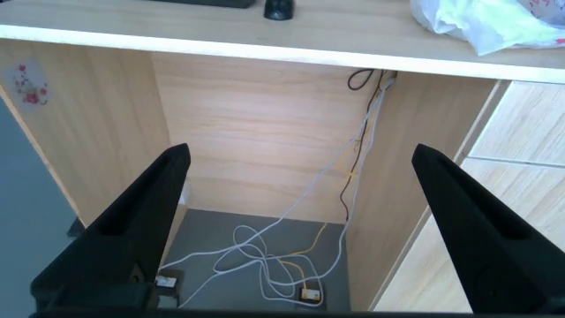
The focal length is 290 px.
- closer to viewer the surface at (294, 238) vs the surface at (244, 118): surface at (244, 118)
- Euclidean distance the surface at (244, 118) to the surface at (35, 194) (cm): 107
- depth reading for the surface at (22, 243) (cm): 117
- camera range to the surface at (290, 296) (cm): 108
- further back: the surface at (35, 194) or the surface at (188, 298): surface at (35, 194)
